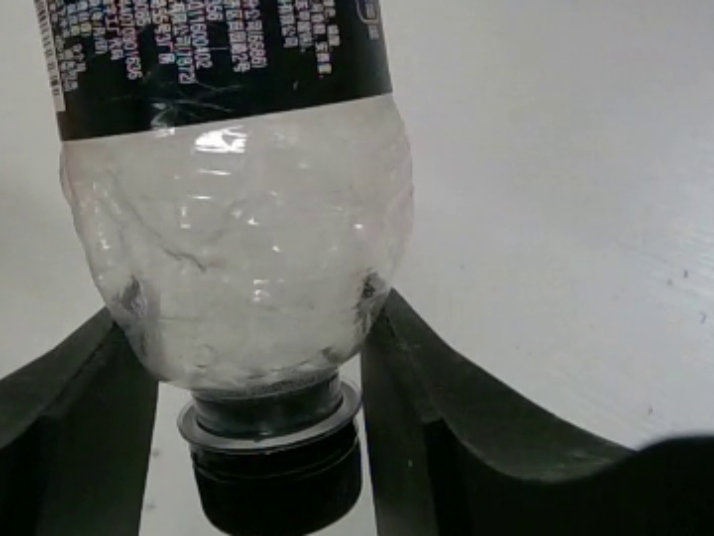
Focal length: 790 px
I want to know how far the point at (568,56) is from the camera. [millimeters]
It's about 371 mm away.

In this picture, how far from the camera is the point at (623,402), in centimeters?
About 34.0 cm from the camera.

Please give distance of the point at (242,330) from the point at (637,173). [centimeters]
~28.0 cm

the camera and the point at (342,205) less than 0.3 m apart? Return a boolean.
True

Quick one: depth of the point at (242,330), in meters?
It's 0.115 m away.

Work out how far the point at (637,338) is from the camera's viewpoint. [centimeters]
It's roughly 34.2 cm from the lens.

